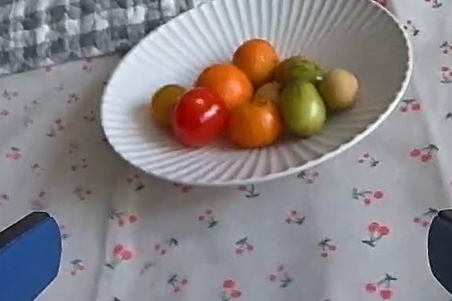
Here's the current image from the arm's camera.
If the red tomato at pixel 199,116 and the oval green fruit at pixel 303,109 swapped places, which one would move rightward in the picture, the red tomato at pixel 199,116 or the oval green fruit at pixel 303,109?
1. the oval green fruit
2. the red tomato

2.

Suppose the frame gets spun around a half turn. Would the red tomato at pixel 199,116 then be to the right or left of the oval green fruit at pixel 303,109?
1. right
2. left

1.

